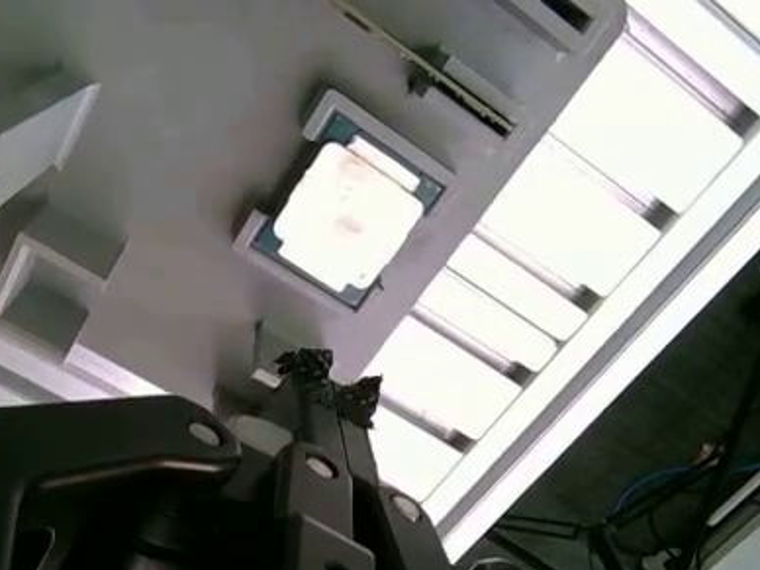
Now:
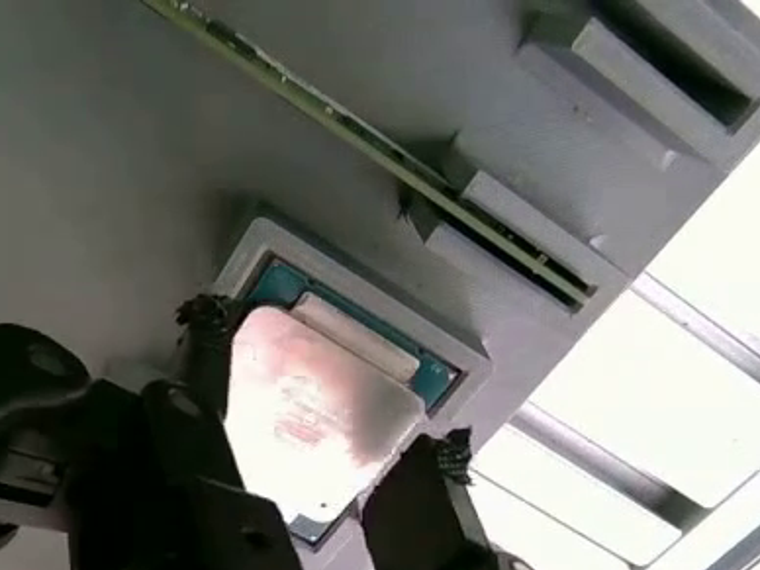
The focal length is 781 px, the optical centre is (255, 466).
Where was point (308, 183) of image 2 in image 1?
[356, 73]
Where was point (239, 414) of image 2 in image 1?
[311, 214]
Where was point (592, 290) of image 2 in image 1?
[515, 125]
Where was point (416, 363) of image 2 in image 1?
[417, 181]
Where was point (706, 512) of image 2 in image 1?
[602, 299]
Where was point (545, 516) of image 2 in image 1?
[500, 303]
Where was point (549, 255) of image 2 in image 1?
[491, 105]
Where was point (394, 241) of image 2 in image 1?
[405, 109]
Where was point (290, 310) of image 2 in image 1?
[346, 146]
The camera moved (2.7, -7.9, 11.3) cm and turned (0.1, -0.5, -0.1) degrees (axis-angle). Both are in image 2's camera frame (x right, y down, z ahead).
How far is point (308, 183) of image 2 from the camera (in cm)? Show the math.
In image 1: (356, 73)
Lens distortion: small
Without the rotation = (356, 73) rotated by (-0.1, 0.5, 0.1) degrees = (364, 74)
Shift in y = 74 - 183 = -109 px
Pixels from centre = 74 - 466 = -392 px
Depth = (focal length · move down - pixels from centre · move ahead) / shift = (781 · (-7.9) - (-392) · 11.3) / (-109) = (-6169.9 - (-4429.6)) / (-109) = -1740.3 / (-109) = 16.0 cm
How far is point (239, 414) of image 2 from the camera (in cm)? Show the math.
In image 1: (311, 214)
Lens distortion: small
Without the rotation = (311, 214) rotated by (-0.1, 0.5, 0.1) degrees = (318, 215)
Shift in y = 215 - 414 = -199 px
Pixels from centre = 215 - 466 = -251 px
Depth = (focal length · move down - pixels from centre · move ahead) / shift = (781 · (-7.9) - (-251) · 11.3) / (-199) = (-6169.9 - (-2836.3)) / (-199) = -3333.6 / (-199) = 16.8 cm
